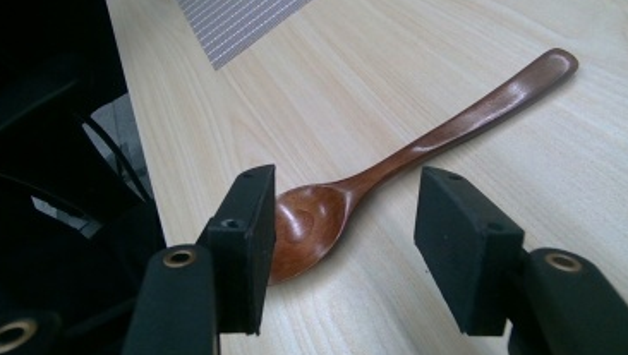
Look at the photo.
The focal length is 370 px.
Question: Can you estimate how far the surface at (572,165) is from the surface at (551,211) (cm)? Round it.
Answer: The distance is about 2 cm.

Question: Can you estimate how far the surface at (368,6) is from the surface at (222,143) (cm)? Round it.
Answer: The distance is about 13 cm.

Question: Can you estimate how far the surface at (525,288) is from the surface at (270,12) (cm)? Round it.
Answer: The distance is about 27 cm.

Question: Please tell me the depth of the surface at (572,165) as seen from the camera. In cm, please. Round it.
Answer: 15 cm, roughly.

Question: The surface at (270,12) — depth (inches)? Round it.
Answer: 11 in or so.

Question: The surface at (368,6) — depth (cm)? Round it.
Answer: Looks like 24 cm.

